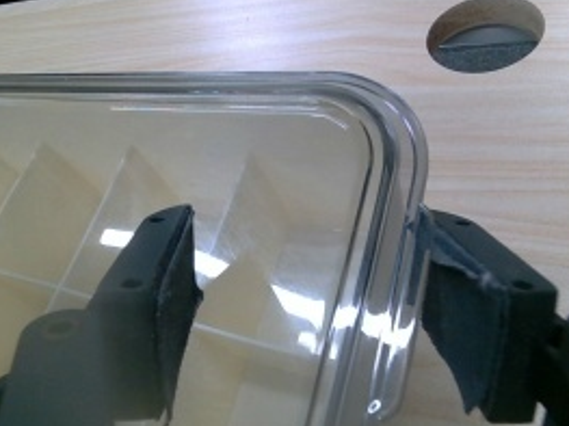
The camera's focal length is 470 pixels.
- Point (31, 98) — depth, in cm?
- 18.6 centimetres.
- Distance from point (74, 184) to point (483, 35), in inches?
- 8.4 inches.
